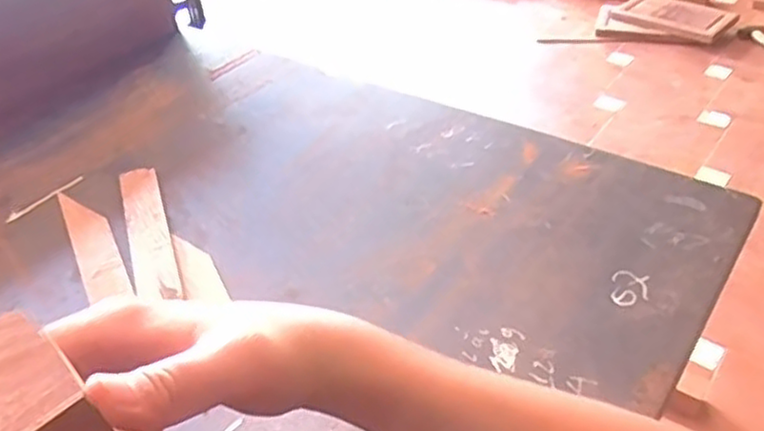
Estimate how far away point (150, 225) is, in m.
0.508
